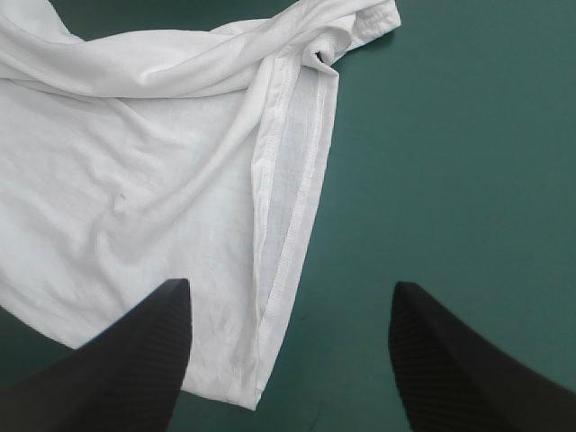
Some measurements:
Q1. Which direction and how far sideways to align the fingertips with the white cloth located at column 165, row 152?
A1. 3.8 inches to the left

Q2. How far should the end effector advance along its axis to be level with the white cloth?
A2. 9.2 inches

